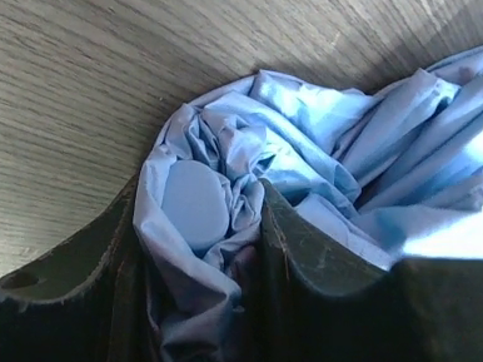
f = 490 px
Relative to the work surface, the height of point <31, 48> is 0 millimeters.
